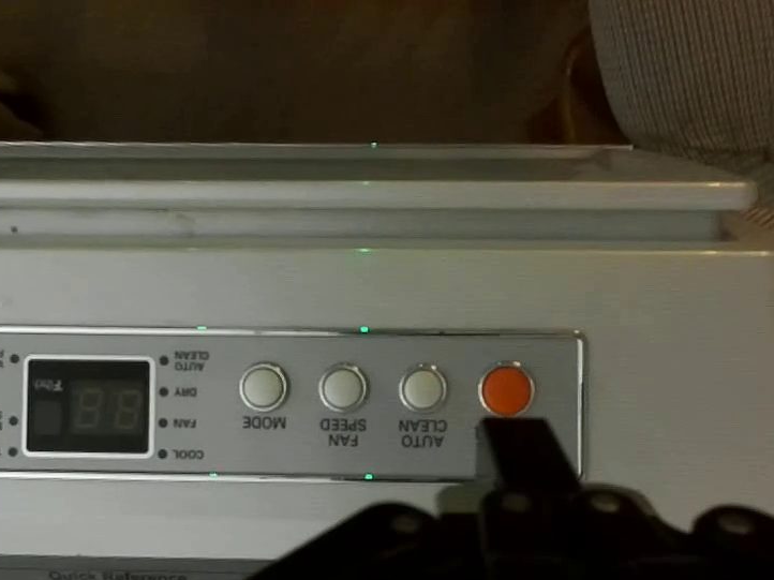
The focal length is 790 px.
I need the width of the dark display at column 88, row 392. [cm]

4.0cm

